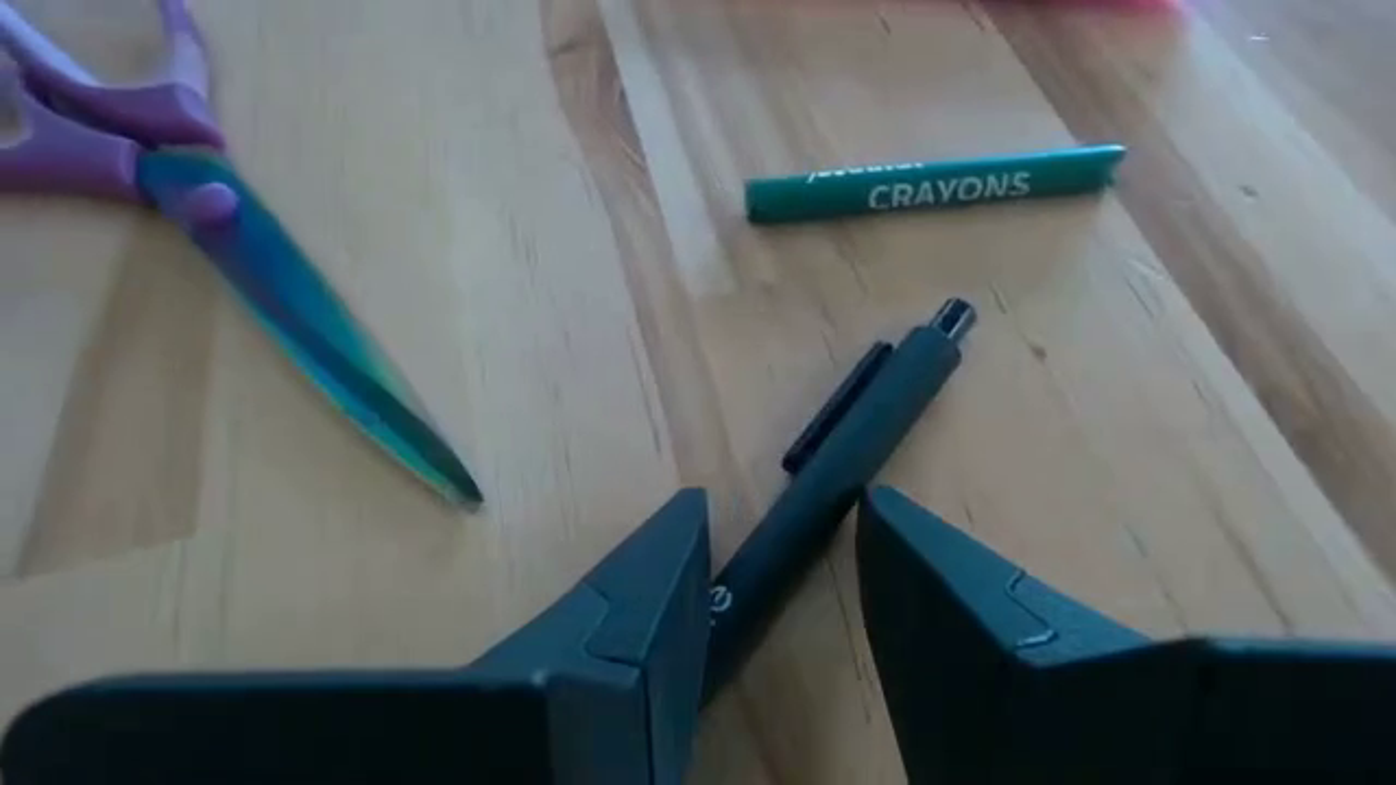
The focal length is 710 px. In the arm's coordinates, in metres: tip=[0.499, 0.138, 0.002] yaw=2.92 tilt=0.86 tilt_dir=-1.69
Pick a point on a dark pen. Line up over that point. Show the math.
Dark pen: pixel (840, 456)
Going straight down, the gripper lands at: (777, 521)
Error right in the picture ≈ 0.010 m
Error up in the picture ≈ 0.010 m
Picture right, in the arm's axes = (cos(yaw), sin(yaw)) = (cos(2.92), sin(2.92)) = (-0.976, 0.220)
Picture up, in the arm's axes = (-sin(yaw), cos(yaw)) = (-0.220, -0.976)
Move = error right × picture right + error up × picture up = 0.010 × (-0.976, 0.220) + 0.010 × (-0.220, -0.976) = (-0.012, -0.008) m
Target = tip + move = (0.499, 0.138) + (-0.012, -0.008) = (0.487, 0.130) m
Distance to move = √((-0.012)² + (-0.008)²) = 0.014 m
Already lined up (within 0.02 m)? 0.014 < 0.02, so yes
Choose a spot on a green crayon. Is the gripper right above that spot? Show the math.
Green crayon: pixel (936, 184)
Going straight down, the gripper lands at: (777, 521)
Error right in the picture ≈ 0.033 m
Error up in the picture ≈ 0.067 m
Picture right, in the arm's axes = (cos(yaw), sin(yaw)) = (cos(2.92), sin(2.92)) = (-0.976, 0.220)
Picture up, in the arm's axes = (-sin(yaw), cos(yaw)) = (-0.220, -0.976)
Move = error right × picture right + error up × picture up = 0.033 × (-0.976, 0.220) + 0.067 × (-0.220, -0.976) = (-0.047, -0.058) m
Target = tip + move = (0.499, 0.138) + (-0.047, -0.058) = (0.452, 0.080) m
Distance to move = √((-0.047)² + (-0.058)²) = 0.075 m
Lined up (within 0.02 m)? 0.075 ≥ 0.02, so no
